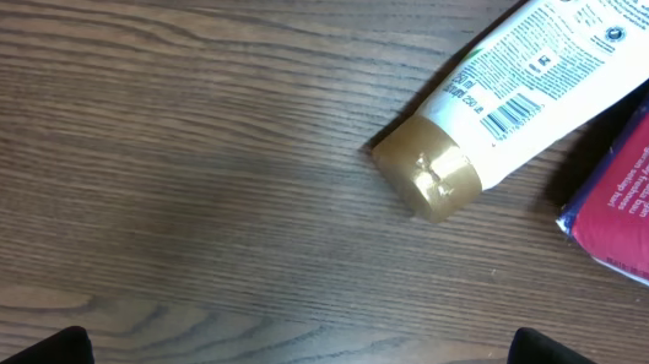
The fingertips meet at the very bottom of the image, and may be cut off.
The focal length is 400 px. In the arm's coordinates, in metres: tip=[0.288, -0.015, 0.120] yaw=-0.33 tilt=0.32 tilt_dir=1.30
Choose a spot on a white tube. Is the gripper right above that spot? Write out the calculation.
White tube: pixel (588, 41)
Where the gripper would land: (296, 239)
Error right in the picture ≈ 0.125 m
Error up in the picture ≈ 0.097 m
Picture right, in the arm's axes = (cos(yaw), sin(yaw)) = (cos(-0.33), sin(-0.33)) = (0.946, -0.324)
Picture up, in the arm's axes = (-sin(yaw), cos(yaw)) = (0.324, 0.946)
Move = error right × picture right + error up × picture up = 0.125 × (0.946, -0.324) + 0.097 × (0.324, 0.946) = (0.150, 0.051) m
Goal = tip + move = (0.288, -0.015) + (0.150, 0.051) = (0.438, 0.036) m
Distance to move = √(0.150² + 0.051²) = 0.158 m
Lined up (within 0.02 m)? 0.158 ≥ 0.02, so no
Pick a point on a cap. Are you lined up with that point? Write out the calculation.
Cap: pixel (427, 167)
Where the gripper would land: (296, 239)
Error right in the picture ≈ 0.055 m
Error up in the picture ≈ 0.042 m
Picture right, in the arm's axes = (cos(yaw), sin(yaw)) = (cos(-0.33), sin(-0.33)) = (0.946, -0.324)
Picture up, in the arm's axes = (-sin(yaw), cos(yaw)) = (0.324, 0.946)
Move = error right × picture right + error up × picture up = 0.055 × (0.946, -0.324) + 0.042 × (0.324, 0.946) = (0.066, 0.022) m
Goal = tip + move = (0.288, -0.015) + (0.066, 0.022) = (0.354, 0.007) m
Distance to move = √(0.066² + 0.022²) = 0.070 m
Lined up (within 0.02 m)? 0.070 ≥ 0.02, so no
